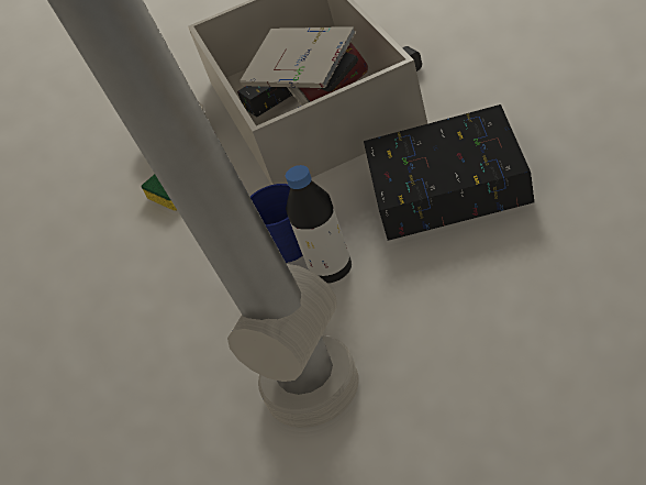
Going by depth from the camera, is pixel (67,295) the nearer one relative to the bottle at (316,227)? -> no
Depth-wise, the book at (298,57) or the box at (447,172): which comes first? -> the box
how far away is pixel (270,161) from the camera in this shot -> 4.3 feet
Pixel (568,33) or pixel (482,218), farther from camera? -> pixel (568,33)
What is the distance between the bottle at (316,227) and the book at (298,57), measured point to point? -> 1.3 feet
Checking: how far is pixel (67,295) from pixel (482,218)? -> 2.0 feet
